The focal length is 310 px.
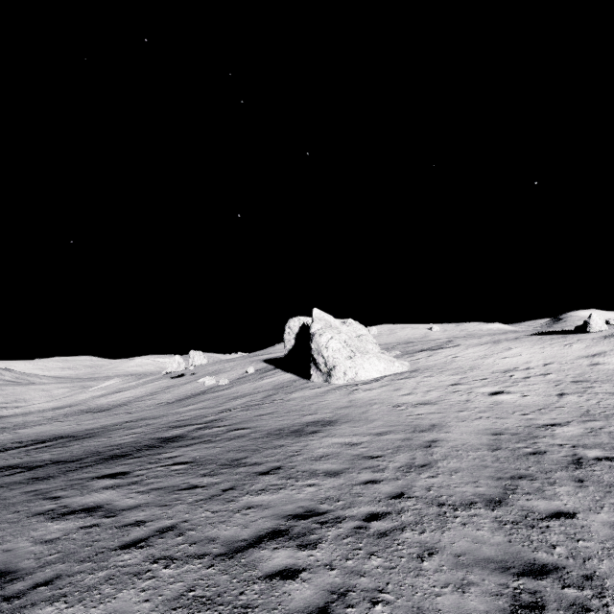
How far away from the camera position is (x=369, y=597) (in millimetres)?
4328

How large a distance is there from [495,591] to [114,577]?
19.4ft

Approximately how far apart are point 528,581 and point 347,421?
10.9m

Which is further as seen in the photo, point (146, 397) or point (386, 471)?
point (146, 397)

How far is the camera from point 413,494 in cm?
752

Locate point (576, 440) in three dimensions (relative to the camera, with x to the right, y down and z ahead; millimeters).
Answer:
(9437, 4693, 10766)

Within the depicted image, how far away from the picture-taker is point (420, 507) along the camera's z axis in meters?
6.85

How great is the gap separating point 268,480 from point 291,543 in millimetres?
3355

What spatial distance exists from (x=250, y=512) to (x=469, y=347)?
100 ft

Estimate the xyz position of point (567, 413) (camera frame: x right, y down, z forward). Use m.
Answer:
(11.77, 4.79, 13.87)

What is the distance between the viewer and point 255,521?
6691mm

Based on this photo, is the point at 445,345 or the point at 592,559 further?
the point at 445,345

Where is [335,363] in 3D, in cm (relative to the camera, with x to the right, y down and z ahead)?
(253, 501, 2739)

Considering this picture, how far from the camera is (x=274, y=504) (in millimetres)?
7469

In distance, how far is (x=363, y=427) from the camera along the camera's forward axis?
1402 cm

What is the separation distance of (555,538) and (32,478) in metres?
16.5

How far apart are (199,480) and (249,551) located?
4611 millimetres

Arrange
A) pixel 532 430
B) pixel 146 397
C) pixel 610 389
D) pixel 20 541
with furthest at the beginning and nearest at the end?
pixel 146 397, pixel 610 389, pixel 532 430, pixel 20 541

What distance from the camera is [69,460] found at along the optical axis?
1441 centimetres

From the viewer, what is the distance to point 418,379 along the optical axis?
23.8 meters

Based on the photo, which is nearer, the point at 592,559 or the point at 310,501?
the point at 592,559

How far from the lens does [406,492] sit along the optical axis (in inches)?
301

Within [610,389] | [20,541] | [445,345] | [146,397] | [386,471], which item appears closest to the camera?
[20,541]
